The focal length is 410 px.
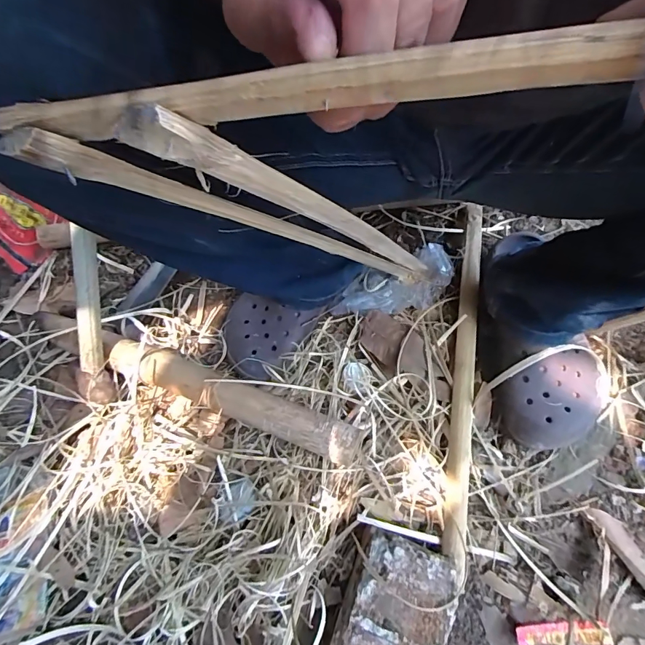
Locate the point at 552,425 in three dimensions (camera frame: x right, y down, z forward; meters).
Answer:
(0.253, 0.114, 0.453)

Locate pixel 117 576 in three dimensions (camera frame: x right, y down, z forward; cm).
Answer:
(-21.9, 27.2, 44.0)

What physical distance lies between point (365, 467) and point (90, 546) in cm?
31.0

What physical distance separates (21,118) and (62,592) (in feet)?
1.593

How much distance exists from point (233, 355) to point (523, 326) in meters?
0.347

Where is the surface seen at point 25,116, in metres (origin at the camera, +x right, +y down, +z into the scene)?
(-0.109, -0.076, 0.151)

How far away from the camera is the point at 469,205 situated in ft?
2.033

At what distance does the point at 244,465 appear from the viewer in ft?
1.560

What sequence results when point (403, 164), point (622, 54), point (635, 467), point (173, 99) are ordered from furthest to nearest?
point (635, 467) → point (403, 164) → point (173, 99) → point (622, 54)

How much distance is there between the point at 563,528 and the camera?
0.442 m

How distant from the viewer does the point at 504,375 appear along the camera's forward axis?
47.8 centimetres

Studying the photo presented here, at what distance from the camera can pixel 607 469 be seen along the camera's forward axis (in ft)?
1.535

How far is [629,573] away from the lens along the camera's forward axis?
16.47 inches

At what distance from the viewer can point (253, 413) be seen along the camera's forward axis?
0.489 metres

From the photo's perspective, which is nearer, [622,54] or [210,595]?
[622,54]

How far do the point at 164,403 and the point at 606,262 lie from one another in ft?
1.653

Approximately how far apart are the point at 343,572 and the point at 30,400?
0.454m

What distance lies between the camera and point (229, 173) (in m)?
0.176

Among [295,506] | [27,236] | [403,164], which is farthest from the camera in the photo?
[27,236]

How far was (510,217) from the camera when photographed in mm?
635

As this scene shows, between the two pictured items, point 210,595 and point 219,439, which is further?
point 219,439

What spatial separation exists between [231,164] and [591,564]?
51.4 centimetres
